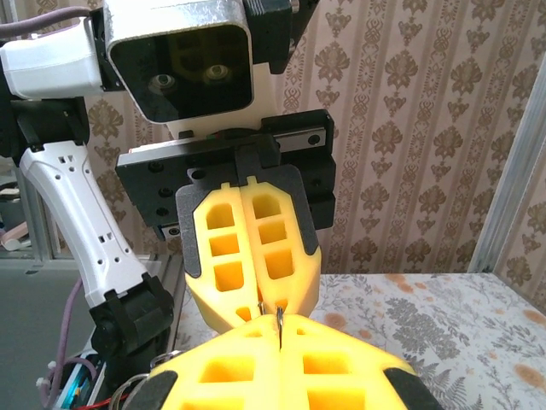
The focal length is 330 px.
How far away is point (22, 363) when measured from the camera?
1.517 feet

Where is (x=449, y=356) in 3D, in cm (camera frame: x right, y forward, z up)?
(28.1, 53.3, -24.5)

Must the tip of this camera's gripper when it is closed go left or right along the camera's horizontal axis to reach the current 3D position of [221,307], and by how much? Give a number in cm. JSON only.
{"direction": "left", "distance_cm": 2.0}

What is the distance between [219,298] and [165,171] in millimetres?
66

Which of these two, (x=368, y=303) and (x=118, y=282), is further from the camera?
(x=368, y=303)

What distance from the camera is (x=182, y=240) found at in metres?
0.128

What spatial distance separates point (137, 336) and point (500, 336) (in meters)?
0.600

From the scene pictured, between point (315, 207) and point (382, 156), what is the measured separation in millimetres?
582

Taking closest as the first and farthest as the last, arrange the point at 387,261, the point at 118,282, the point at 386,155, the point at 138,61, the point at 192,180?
the point at 138,61 → the point at 192,180 → the point at 118,282 → the point at 386,155 → the point at 387,261

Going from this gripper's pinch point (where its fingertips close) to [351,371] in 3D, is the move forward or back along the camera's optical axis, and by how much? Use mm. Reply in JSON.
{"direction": "back", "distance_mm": 26}

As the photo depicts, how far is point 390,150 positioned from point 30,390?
72.5cm

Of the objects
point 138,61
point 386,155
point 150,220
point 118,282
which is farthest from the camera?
point 386,155

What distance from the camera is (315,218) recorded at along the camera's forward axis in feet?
0.618

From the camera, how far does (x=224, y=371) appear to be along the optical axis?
7.2 cm

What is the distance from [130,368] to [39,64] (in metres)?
0.350

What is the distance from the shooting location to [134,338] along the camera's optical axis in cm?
37.6

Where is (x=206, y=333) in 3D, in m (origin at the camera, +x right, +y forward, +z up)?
(-0.113, 0.540, -0.209)

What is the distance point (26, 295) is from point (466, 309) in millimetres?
822

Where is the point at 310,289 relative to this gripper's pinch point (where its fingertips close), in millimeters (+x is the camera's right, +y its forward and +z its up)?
(12, 30, 4)

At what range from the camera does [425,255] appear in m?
0.833

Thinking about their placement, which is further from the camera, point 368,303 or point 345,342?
point 368,303

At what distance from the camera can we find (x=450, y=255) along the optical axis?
84.3 centimetres

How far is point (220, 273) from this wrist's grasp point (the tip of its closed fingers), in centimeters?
4.0

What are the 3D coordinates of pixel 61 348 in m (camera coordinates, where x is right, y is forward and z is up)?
(-0.227, 0.350, -0.152)

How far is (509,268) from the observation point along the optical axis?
788 millimetres

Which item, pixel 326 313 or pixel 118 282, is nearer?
pixel 118 282

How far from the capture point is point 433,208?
783 millimetres
